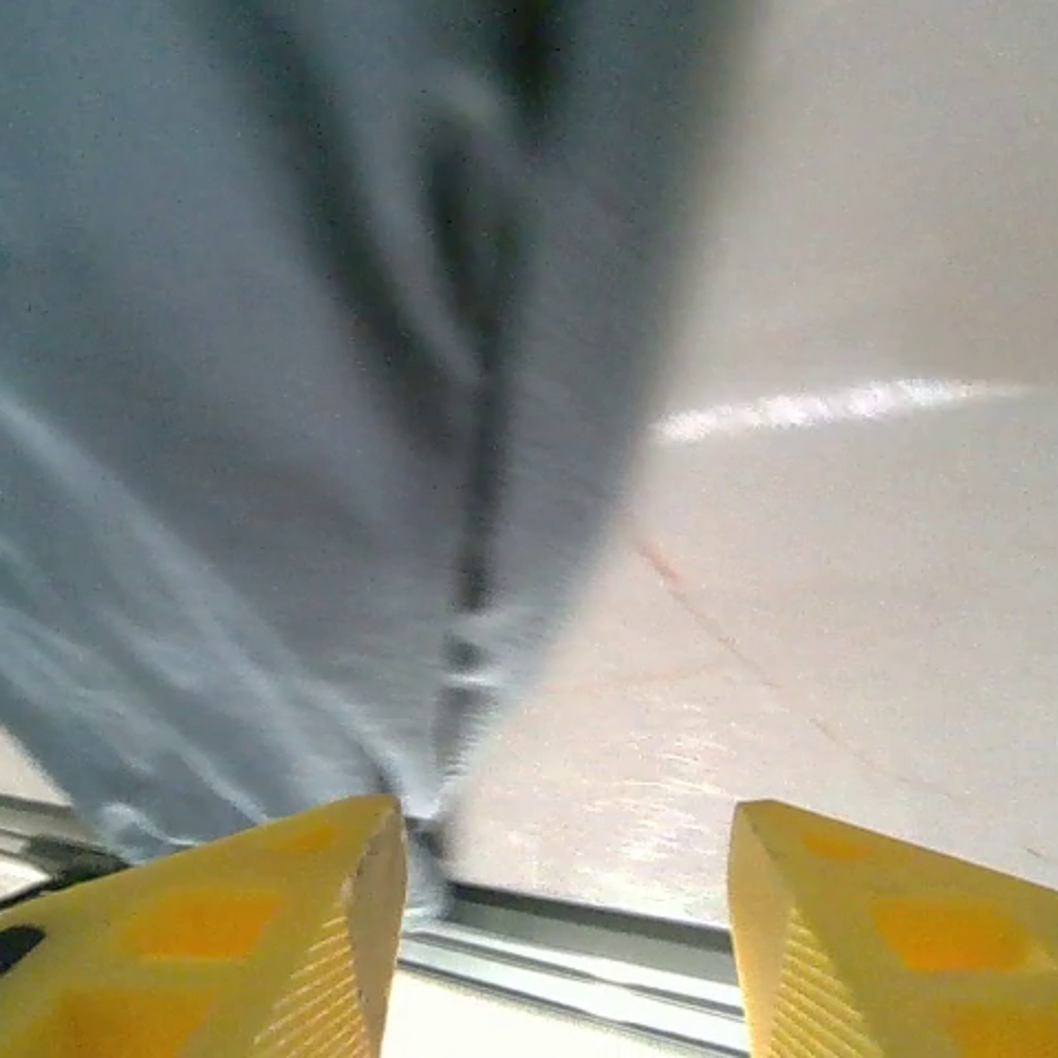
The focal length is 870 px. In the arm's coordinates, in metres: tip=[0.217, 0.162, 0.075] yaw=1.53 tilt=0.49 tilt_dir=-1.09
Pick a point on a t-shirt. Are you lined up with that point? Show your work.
T-shirt: pixel (188, 331)
Going straight down, the gripper lands at: (733, 514)
Gap right in the image ≈ -0.106 m
Gap up in the image ≈ 0.010 m
Image right, in the arm's axes = (cos(yaw), sin(yaw)) = (cos(1.53), sin(1.53)) = (0.041, 0.999)
Image up, in the arm's axes = (-sin(yaw), cos(yaw)) = (-0.999, 0.041)
Move = gap right * image right + gap up * image up = -0.106 * (0.041, 0.999) + 0.010 * (-0.999, 0.041) = (-0.014, -0.105) m
Target = tip + move = (0.217, 0.162) + (-0.014, -0.105) = (0.203, 0.057) m
Distance to move = sqrt((-0.014)^2 + (-0.105)^2) = 0.106 m
Lined up (within 0.02 m)? 0.106 >= 0.02, so no
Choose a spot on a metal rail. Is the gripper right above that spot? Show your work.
Metal rail: pixel (583, 946)
Going straight down, the gripper lands at: (733, 514)
Gap right in the image ≈ -0.024 m
Gap up in the image ≈ -0.183 m
Image right, in the arm's axes = (cos(yaw), sin(yaw)) = (cos(1.53), sin(1.53)) = (0.041, 0.999)
Image up, in the arm's axes = (-sin(yaw), cos(yaw)) = (-0.999, 0.041)
Move = gap right * image right + gap up * image up = -0.024 * (0.041, 0.999) + (-0.183) * (-0.999, 0.041) = (0.182, -0.031) m
Target = tip + move = (0.217, 0.162) + (0.182, -0.031) = (0.399, 0.131) m
Distance to move = sqrt(0.182^2 + (-0.031)^2) = 0.185 m
Lined up (within 0.02 m)? 0.185 >= 0.02, so no
